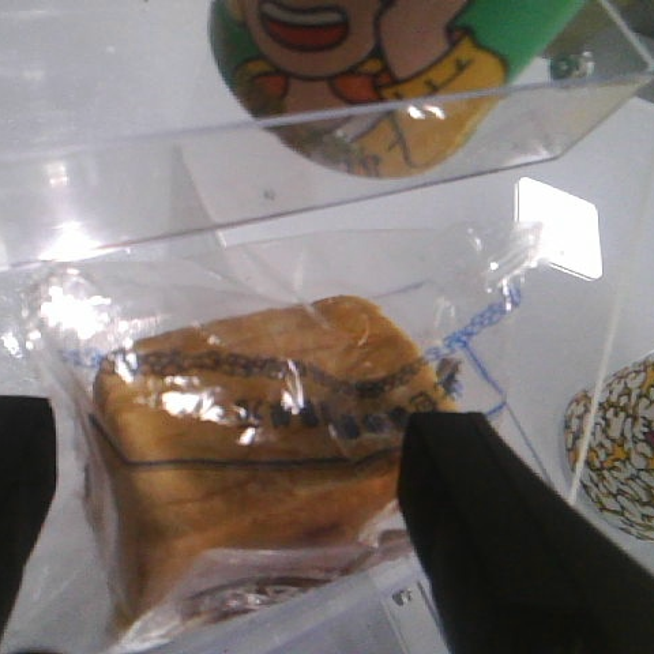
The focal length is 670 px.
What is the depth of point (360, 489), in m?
0.121
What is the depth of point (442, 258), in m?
0.414
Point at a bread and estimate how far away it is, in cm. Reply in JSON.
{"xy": [247, 432], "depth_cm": 11.9}
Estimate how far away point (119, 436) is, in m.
0.115
